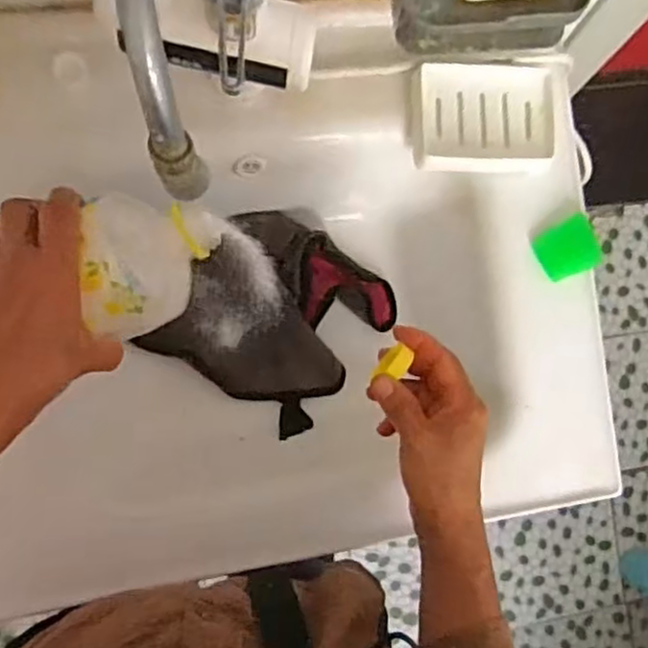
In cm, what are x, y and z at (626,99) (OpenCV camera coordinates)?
(77.6, -55.3, 180.2)

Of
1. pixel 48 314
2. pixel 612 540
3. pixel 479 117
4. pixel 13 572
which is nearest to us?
pixel 48 314

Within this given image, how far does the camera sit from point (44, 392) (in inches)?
16.50

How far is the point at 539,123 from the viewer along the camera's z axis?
0.647 m

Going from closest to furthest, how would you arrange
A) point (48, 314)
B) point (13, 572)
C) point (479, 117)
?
point (48, 314) < point (13, 572) < point (479, 117)

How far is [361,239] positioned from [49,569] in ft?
1.435

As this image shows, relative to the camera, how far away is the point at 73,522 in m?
0.623

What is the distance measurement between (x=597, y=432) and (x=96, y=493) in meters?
0.472

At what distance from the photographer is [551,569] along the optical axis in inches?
55.19

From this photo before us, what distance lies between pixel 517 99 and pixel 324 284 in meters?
0.250

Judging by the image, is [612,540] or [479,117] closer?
[479,117]

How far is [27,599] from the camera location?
58.3cm

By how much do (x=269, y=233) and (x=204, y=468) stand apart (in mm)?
241

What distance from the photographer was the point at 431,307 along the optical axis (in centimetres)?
71.4

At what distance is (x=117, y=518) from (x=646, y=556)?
1235 mm

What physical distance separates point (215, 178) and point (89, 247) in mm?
215

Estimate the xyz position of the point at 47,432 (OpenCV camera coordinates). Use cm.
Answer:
(-24.3, 10.3, 63.3)

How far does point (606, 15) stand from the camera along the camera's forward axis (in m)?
0.729

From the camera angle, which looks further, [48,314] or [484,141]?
[484,141]

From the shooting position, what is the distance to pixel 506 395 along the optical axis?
0.647 meters

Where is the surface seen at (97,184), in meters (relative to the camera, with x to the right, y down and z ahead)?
(-0.187, -0.108, 0.633)

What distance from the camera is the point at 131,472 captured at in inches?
25.76

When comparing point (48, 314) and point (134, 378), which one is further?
point (134, 378)
